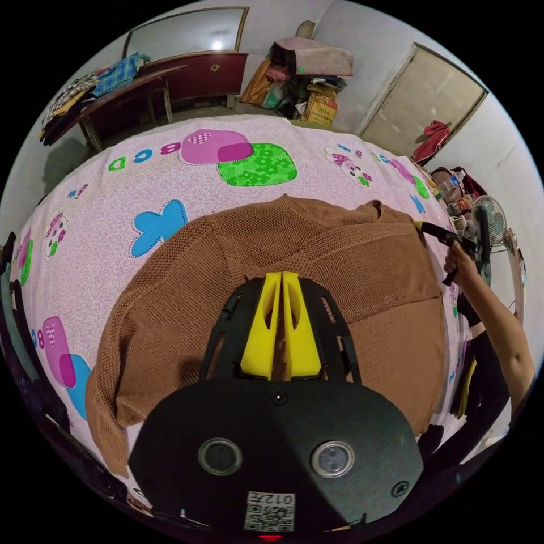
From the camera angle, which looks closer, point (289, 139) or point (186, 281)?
point (186, 281)

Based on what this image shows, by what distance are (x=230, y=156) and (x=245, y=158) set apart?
0.090 ft

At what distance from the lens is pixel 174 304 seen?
0.505 ft

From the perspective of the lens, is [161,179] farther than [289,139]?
No

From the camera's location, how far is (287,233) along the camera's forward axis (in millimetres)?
212

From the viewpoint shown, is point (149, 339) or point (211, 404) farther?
point (149, 339)

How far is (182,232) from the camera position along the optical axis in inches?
6.60

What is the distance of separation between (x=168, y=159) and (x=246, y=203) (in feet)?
0.620

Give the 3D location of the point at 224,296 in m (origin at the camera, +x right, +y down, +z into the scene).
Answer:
(-0.056, 0.022, 0.168)

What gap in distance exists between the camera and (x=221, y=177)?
0.727 ft

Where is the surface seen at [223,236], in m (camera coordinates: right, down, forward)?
(-0.062, -0.047, 0.183)

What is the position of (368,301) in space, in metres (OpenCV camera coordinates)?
(0.135, 0.037, 0.207)

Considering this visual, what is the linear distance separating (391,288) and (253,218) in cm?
24.8

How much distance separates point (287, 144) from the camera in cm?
28.0

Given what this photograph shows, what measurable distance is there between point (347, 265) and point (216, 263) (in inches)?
6.83

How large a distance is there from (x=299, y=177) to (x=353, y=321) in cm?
25.4

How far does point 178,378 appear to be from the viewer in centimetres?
13.4

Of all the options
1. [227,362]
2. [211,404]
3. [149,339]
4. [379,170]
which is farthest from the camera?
[379,170]

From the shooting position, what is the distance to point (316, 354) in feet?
0.221

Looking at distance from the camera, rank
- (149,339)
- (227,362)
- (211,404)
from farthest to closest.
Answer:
1. (149,339)
2. (227,362)
3. (211,404)

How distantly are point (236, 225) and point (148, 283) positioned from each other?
127 mm

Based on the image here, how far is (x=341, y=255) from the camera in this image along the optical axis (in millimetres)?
213

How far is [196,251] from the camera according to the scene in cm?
17.0
